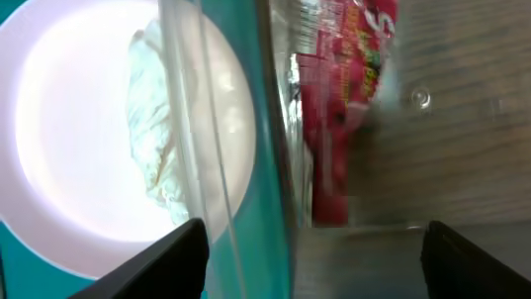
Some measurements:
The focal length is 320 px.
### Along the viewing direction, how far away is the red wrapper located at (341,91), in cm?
16.6

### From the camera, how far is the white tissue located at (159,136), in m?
0.201

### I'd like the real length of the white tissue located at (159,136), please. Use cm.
11.3

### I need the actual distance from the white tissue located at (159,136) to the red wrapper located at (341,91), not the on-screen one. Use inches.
4.7

